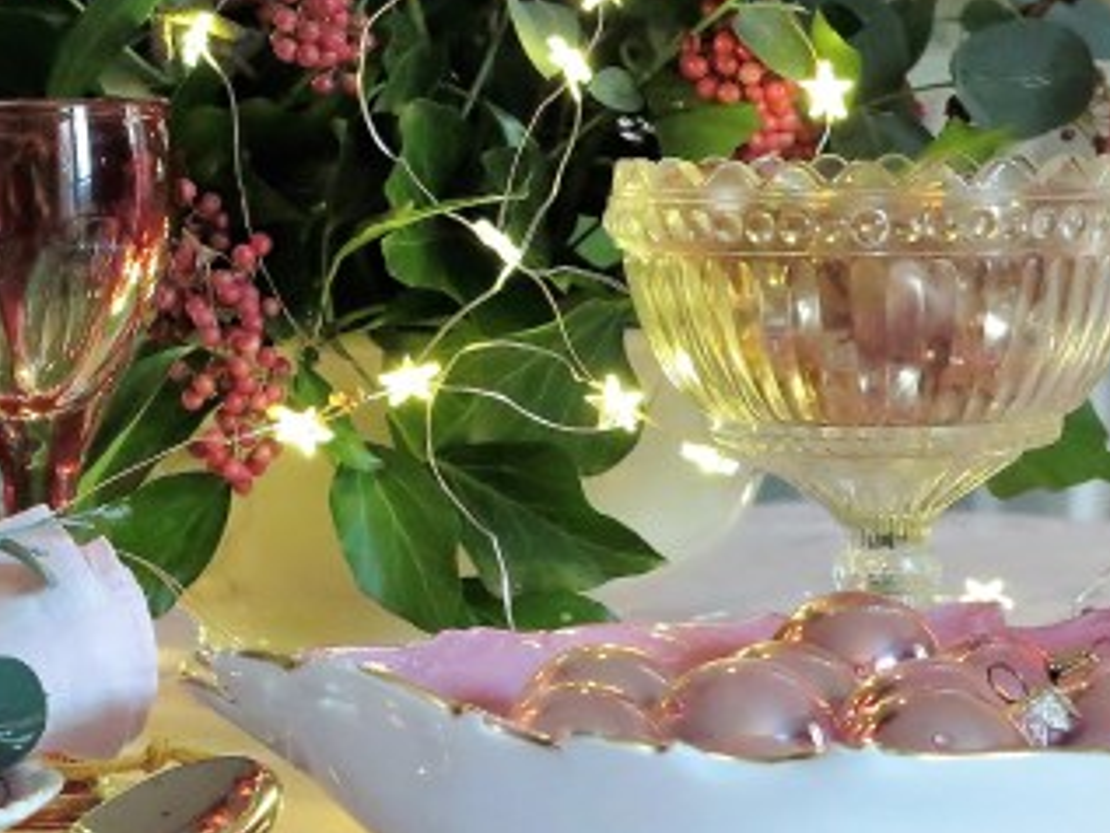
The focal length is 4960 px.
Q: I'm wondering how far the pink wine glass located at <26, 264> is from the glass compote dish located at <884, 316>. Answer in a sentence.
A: The distance of the glass compote dish located at <884, 316> from the pink wine glass located at <26, 264> is about 0.22 m.
